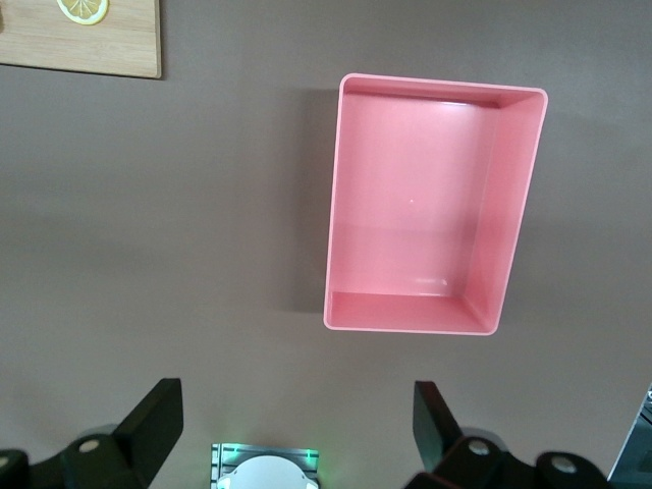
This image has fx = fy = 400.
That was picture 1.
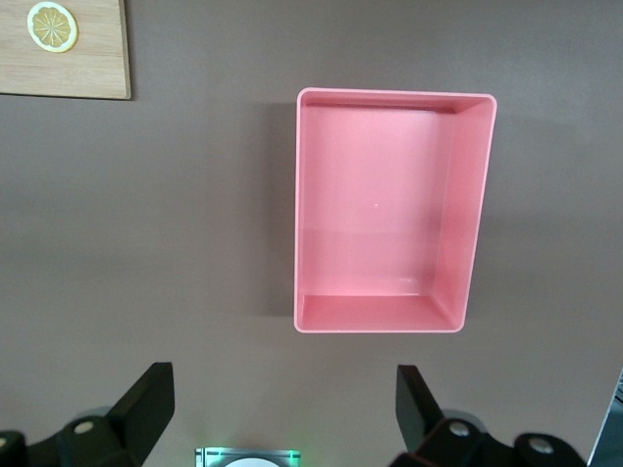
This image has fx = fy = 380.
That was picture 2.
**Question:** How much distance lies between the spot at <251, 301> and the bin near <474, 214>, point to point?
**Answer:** My estimate is 36 cm.

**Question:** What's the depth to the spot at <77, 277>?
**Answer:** 60 cm or so.

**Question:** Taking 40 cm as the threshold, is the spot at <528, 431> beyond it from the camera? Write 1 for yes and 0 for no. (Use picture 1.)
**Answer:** 1

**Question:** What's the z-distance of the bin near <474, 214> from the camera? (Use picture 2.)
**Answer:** Its depth is about 50 cm.

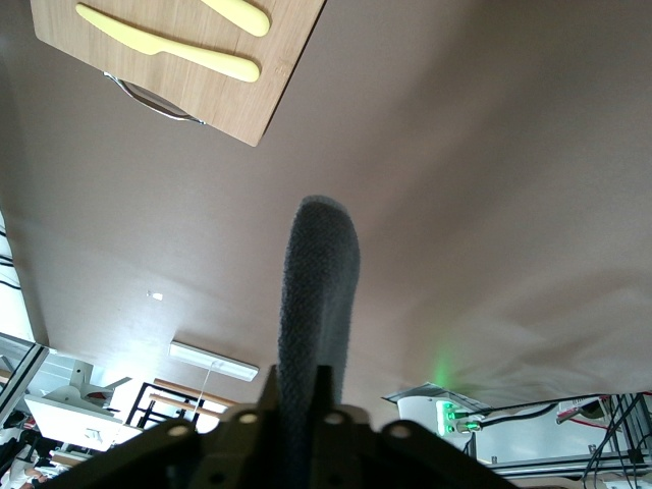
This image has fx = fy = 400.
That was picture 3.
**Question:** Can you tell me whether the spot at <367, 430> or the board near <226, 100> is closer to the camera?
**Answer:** The spot at <367, 430> is closer.

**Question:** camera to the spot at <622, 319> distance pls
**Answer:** Around 61 cm.

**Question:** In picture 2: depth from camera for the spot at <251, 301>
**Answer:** Its depth is about 62 cm.

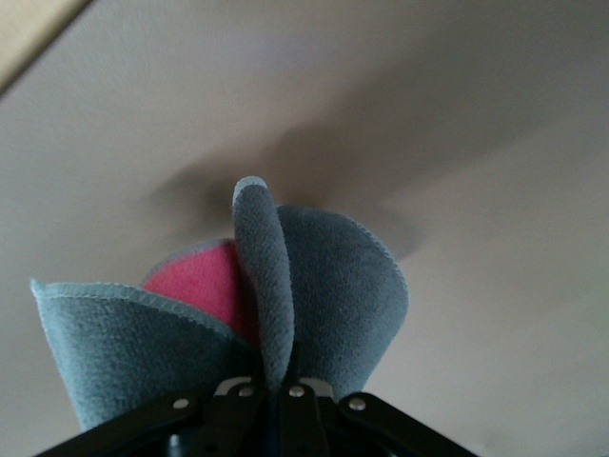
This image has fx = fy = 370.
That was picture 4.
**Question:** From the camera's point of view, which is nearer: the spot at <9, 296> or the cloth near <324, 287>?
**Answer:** Pretty sure it's the cloth near <324, 287>.

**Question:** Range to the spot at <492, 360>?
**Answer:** That's 38 cm.

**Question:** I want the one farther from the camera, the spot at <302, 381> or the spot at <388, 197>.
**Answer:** Farther: the spot at <388, 197>

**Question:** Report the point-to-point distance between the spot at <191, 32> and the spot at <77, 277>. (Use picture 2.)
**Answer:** Looks like 41 cm.

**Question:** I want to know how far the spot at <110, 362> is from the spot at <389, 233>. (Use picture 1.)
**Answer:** Best guess: 50 cm.

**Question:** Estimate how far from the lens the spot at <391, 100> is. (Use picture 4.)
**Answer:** Depth: 20 cm.

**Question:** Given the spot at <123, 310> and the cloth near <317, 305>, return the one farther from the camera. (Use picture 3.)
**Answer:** The spot at <123, 310> is further away.

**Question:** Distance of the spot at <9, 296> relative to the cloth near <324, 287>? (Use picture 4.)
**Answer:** Straight line: 24 cm.

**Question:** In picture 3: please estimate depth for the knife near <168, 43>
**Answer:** About 37 cm.

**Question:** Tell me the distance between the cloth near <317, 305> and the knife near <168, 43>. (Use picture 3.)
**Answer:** roughly 35 cm

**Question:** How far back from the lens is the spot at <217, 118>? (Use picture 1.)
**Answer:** It's about 54 cm away.

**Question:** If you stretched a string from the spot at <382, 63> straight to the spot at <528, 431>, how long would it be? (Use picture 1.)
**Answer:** Looks like 69 cm.

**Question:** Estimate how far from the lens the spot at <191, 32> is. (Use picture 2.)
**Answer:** Looks like 51 cm.

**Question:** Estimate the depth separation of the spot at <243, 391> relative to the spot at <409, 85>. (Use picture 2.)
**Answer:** Close to 13 cm.

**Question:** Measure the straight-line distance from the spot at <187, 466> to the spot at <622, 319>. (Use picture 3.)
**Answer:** Approximately 71 cm.

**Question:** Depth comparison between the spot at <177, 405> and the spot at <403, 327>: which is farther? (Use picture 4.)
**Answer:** The spot at <403, 327> is further away.

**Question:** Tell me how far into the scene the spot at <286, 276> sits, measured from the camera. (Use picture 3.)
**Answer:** I'd say 14 cm.

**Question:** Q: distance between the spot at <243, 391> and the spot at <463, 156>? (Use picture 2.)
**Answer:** roughly 53 cm

